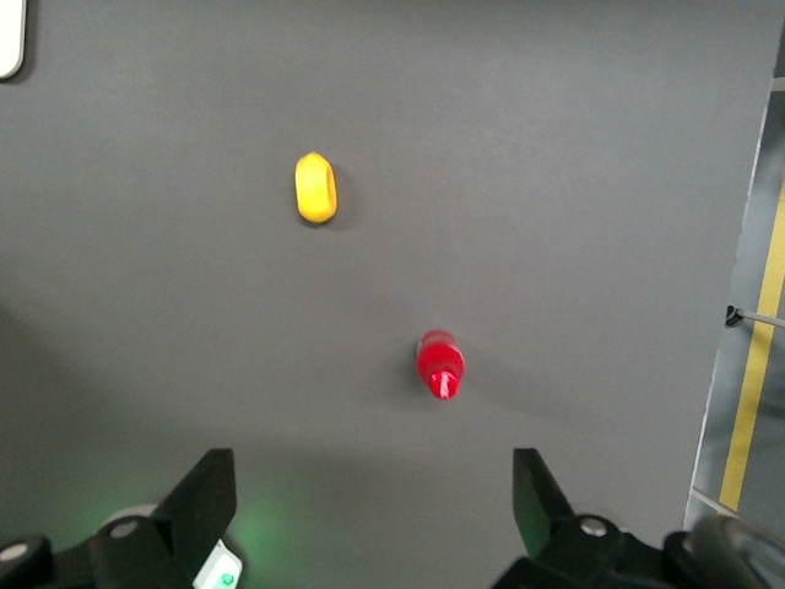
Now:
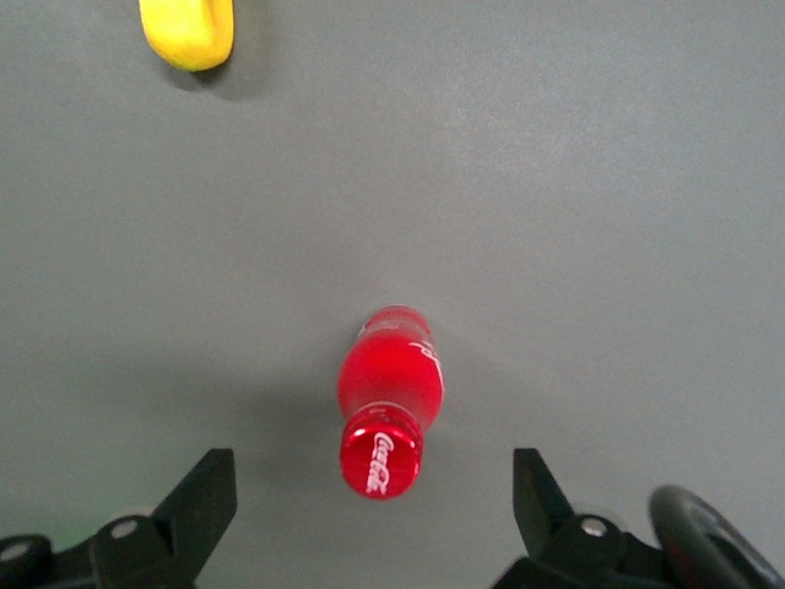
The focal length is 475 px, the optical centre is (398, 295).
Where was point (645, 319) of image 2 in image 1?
[572, 323]
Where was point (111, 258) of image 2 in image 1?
[279, 319]
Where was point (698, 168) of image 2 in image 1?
[589, 239]
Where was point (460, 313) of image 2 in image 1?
[469, 330]
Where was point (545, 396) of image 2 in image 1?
[521, 371]
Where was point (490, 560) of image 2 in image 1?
[502, 468]
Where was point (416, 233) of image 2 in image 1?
[441, 290]
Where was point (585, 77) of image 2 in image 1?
[522, 199]
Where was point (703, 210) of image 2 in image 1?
[595, 260]
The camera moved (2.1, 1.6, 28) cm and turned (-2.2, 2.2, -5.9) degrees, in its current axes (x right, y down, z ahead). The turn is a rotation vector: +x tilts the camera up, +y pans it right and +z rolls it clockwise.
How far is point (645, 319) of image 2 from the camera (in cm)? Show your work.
Same point in image 1: (572, 323)
Lens distortion: small
Corrected for the turn = (572, 323) rotated by (2.2, -2.2, 5.9) degrees = (548, 321)
Parallax in x = 548 - 645 = -97 px
Pixels from centre = 548 - 398 = 150 px
Depth = (focal length · move right - pixels from centre · move ahead) / parallax = (475 · 2.1 - 150 · 28) / (-97) = (997.5 - 4200) / (-97) = -3202.5 / (-97) = 33.0 cm
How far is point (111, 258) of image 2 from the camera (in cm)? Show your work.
Same point in image 1: (279, 319)
Lens distortion: small
Corrected for the turn = (279, 319) rotated by (2.2, -2.2, 5.9) degrees = (259, 288)
Parallax in x = 259 - 111 = 148 px
Pixels from centre = 259 - 398 = -139 px
Depth = (focal length · move right - pixels from centre · move ahead) / parallax = (475 · 2.1 - (-139) · 28) / 148 = (997.5 - (-3892)) / 148 = 4889.5 / 148 = 33.0 cm
